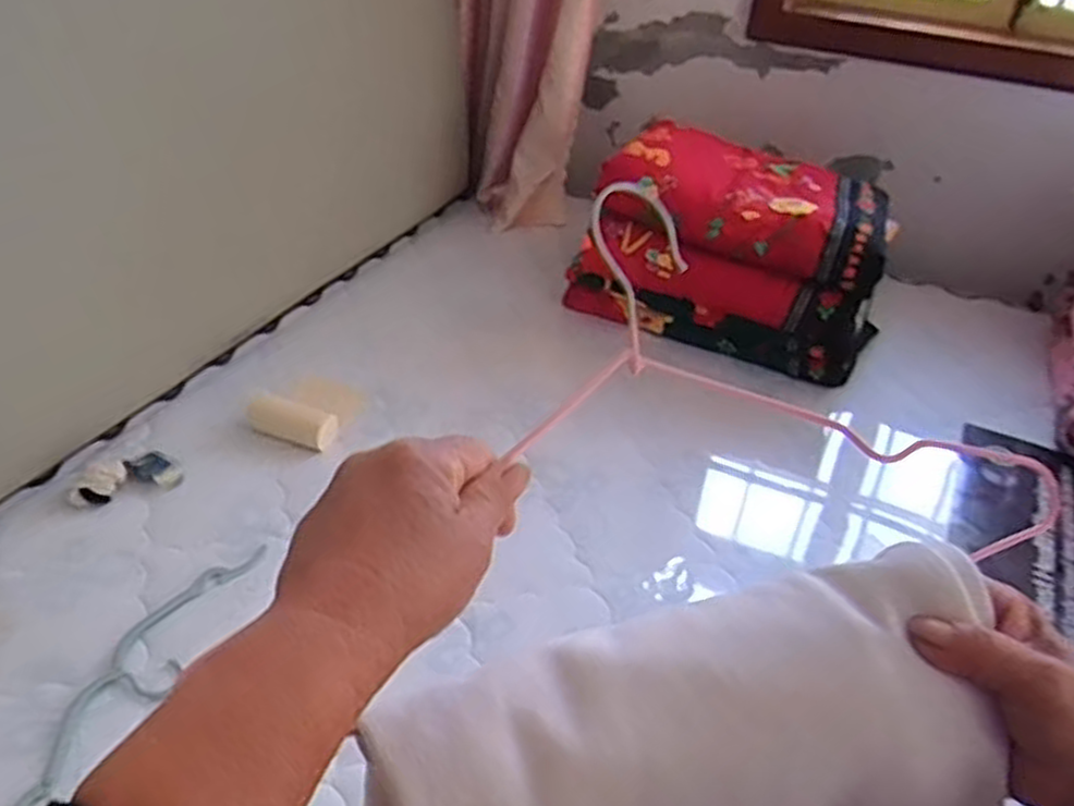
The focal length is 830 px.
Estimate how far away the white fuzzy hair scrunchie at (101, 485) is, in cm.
110.7
